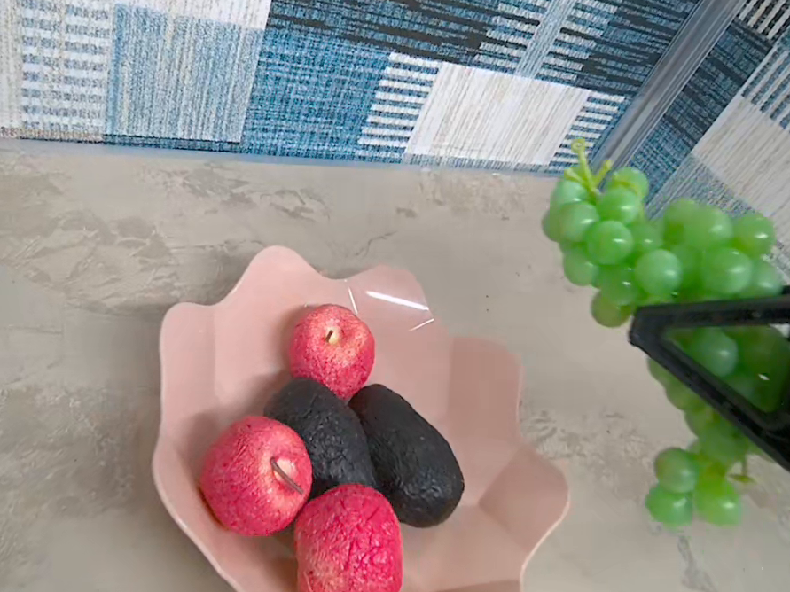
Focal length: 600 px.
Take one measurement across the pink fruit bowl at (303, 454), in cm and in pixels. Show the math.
Physical size ≈ 23.6 cm
Edge pixels: (156, 446), (559, 470)
Size in the image = √((559 - 156)² + (470 - 446)²) = 404 px
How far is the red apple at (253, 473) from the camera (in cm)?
27.5
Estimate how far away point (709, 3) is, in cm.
74.7
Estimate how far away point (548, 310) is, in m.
0.60
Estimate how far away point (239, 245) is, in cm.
49.4
